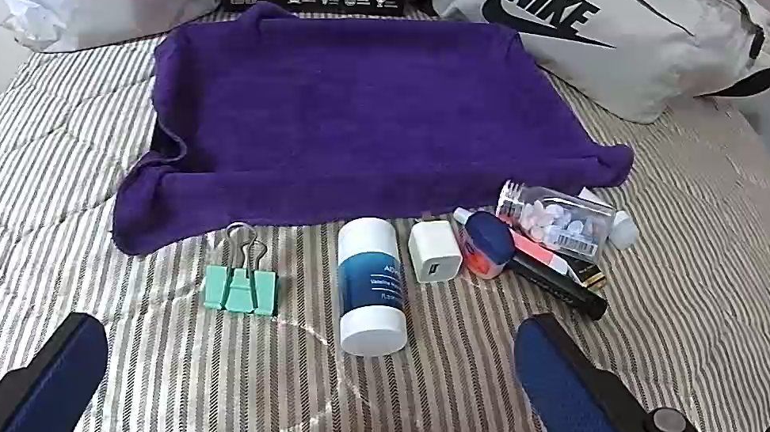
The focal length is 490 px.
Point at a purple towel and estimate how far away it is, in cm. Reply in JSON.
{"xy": [360, 120], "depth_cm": 39.6}
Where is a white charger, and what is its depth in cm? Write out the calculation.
Location: (435, 251)
Edge pixels: (429, 221), (440, 282)
Size in pixels = sqrt((440 - 429)**2 + (282 - 221)**2) = 62 px
Real size ~ 3.9 cm
Distance = focal length * real size / size in pixels = 490 * 3.9 / 62 = 30.8 cm
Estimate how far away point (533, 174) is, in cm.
32.0
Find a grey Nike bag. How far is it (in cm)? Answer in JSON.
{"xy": [597, 1], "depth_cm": 38.9}
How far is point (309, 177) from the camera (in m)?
0.306
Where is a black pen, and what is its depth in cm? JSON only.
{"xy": [558, 290], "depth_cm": 27.6}
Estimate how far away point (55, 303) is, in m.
0.271
